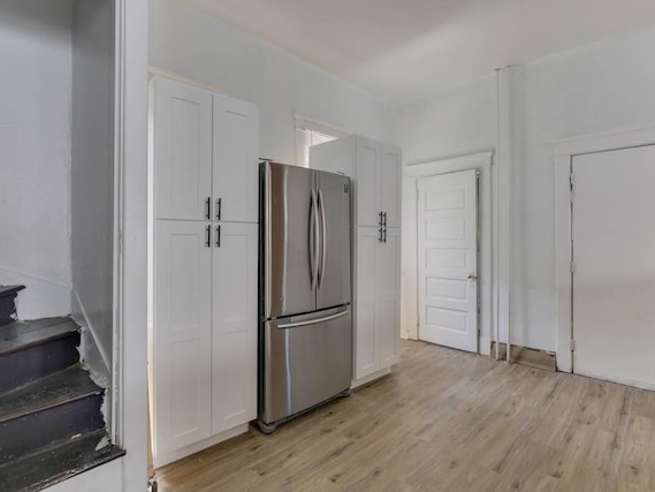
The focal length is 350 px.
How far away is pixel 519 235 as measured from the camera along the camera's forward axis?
390 centimetres

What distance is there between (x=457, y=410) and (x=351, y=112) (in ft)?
10.9

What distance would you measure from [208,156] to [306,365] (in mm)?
1653

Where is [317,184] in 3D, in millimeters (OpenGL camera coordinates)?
(-86, 476, -2720)

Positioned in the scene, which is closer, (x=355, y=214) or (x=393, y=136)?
(x=355, y=214)

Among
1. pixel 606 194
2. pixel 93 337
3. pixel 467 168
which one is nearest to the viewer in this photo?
pixel 93 337

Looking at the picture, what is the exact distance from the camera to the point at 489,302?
4.06 metres

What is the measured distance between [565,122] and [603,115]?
0.30 meters

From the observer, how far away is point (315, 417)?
266cm

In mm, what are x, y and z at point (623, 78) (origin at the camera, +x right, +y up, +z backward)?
(2728, 1545, -3368)

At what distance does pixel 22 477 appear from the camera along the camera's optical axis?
1.04 meters

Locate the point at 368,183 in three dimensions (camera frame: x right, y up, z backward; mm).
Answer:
(374, 571, -3226)

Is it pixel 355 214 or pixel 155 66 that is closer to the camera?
pixel 155 66

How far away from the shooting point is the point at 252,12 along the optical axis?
275 centimetres

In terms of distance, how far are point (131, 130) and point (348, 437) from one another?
88.2 inches

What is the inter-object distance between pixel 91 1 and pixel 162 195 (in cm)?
92

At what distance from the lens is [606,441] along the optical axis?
7.86 feet

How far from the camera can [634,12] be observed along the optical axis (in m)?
2.96

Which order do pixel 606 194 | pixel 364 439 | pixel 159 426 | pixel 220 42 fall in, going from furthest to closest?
1. pixel 606 194
2. pixel 220 42
3. pixel 364 439
4. pixel 159 426

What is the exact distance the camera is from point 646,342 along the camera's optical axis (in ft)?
10.6

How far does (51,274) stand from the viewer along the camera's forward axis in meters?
1.72

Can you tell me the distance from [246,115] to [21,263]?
154 cm

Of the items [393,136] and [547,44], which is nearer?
[547,44]
